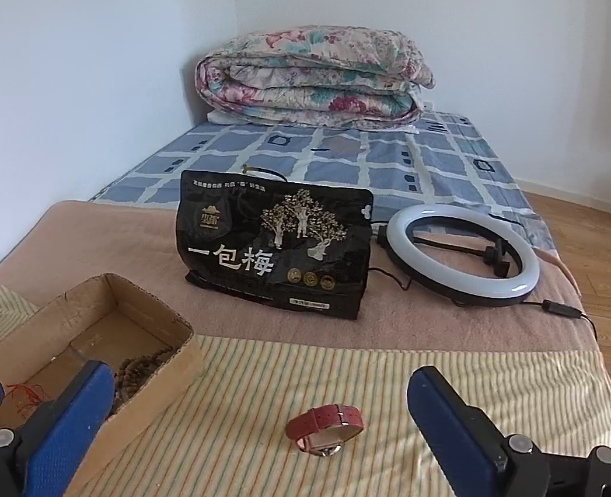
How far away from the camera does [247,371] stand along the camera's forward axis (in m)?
0.351

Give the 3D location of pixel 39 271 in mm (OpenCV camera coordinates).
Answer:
(-429, 36, 467)

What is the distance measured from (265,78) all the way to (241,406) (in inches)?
39.15

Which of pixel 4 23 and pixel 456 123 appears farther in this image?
pixel 456 123

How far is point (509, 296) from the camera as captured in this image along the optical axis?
41.1 centimetres

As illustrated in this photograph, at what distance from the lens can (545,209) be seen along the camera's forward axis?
1384mm

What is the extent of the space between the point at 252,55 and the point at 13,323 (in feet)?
3.128

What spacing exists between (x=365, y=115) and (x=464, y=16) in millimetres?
740

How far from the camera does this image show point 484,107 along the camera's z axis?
4.462 ft

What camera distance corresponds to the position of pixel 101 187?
76.6cm

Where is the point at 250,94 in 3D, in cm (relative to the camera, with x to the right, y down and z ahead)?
(-16.3, -49.1, 106.0)

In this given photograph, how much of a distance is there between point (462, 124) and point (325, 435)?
1304 mm

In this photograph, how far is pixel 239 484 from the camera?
249 mm

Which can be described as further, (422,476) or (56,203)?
(56,203)

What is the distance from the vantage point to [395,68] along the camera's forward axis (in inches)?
36.33

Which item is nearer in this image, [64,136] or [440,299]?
[440,299]

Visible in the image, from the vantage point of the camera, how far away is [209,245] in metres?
0.426

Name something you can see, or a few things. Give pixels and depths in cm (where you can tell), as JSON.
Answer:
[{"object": "ring light", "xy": [464, 256]}, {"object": "cardboard box", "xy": [150, 351], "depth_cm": 35.6}, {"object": "red-strap watch", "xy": [327, 428]}, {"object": "black snack bag", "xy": [278, 252], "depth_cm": 41.3}, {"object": "folded floral quilt", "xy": [313, 79], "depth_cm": 102.4}]
